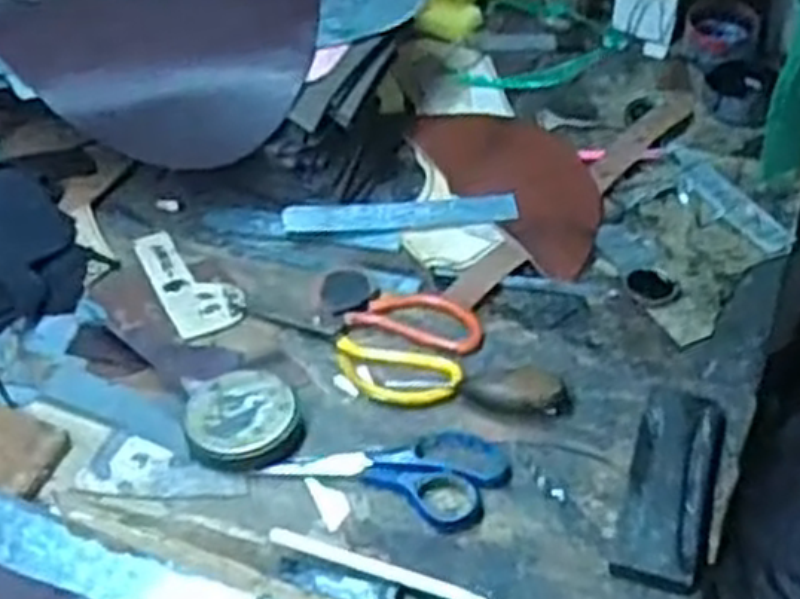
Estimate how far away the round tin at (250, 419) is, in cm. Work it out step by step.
Edges: (181, 419), (303, 419)
True size ~ 8.2 cm
Size in pixels = 303 - 181 = 122 px
Focal length ~ 1090 px
Depth = focal length * true size / size in pixels = 1090 * 8.2 / 122 = 73.3 cm
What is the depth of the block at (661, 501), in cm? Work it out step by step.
Edges: (692, 393), (651, 585)
True size ~ 12.8 cm
Size in pixels = sqrt((692 - 651)**2 + (585 - 393)**2) = 196 px
Depth = focal length * true size / size in pixels = 1090 * 12.8 / 196 = 71.2 cm
